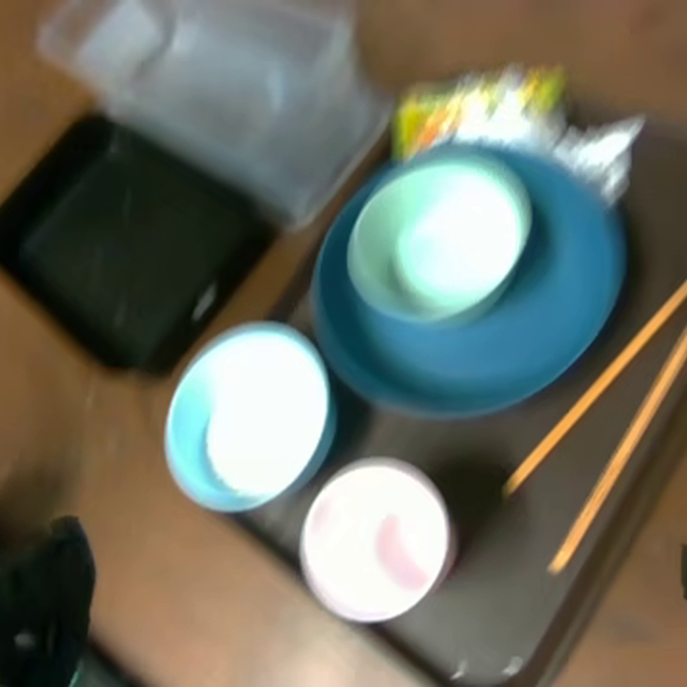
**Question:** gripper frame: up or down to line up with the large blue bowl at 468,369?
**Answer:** Move down.

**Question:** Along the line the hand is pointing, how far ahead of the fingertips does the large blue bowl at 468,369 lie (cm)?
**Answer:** Estimated 30.7 centimeters.

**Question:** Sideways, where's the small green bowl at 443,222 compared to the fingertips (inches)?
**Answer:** 1.8 inches to the right.

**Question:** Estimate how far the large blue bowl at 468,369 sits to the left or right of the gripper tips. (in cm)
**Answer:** I'd say 5.9 centimeters to the right.

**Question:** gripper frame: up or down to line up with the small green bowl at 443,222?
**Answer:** Go down.

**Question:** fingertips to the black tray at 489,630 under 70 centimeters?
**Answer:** Yes.

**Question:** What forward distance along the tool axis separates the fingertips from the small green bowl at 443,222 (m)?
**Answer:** Around 0.388 meters to go.

